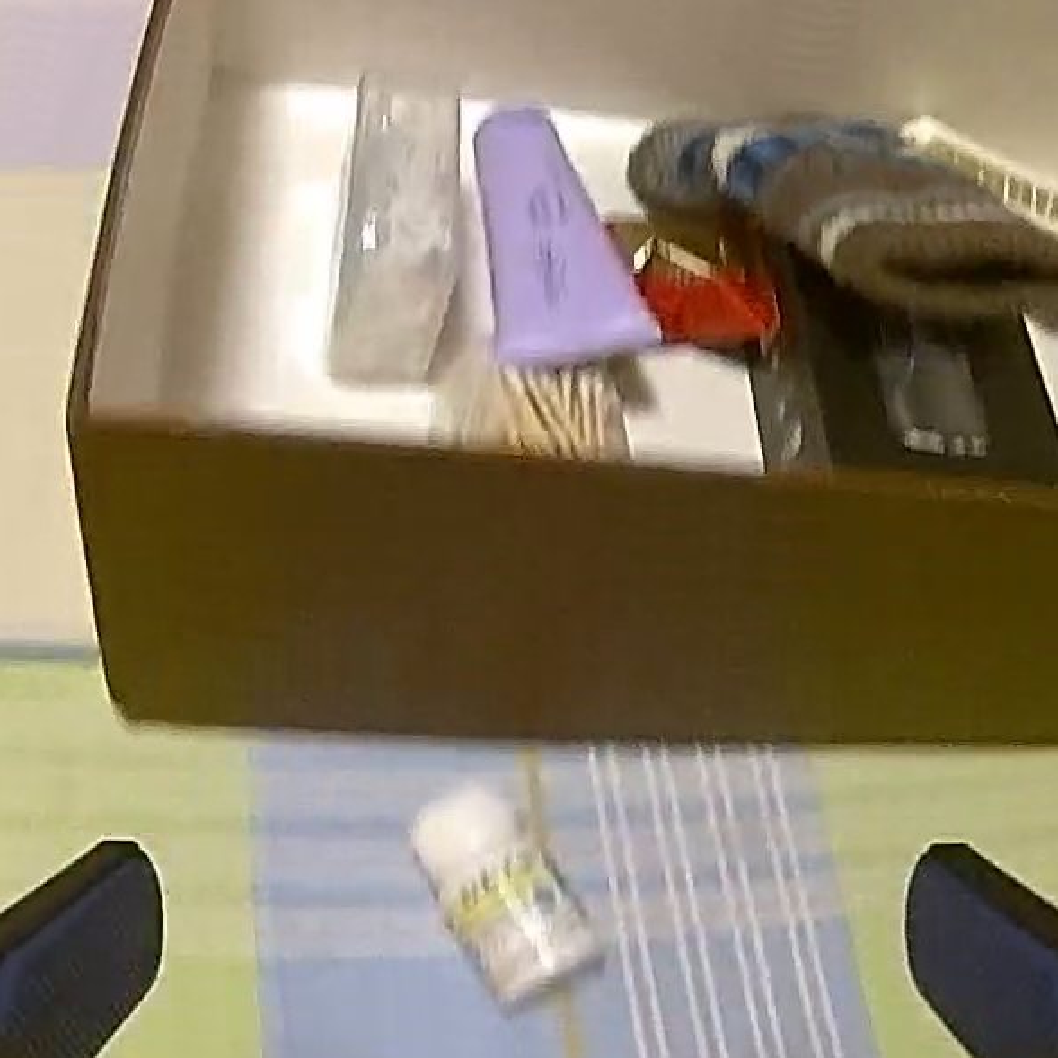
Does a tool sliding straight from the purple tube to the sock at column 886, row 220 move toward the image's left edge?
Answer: no
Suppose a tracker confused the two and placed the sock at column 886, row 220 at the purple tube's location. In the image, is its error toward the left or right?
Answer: left
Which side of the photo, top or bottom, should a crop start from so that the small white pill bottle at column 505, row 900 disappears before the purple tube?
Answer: bottom
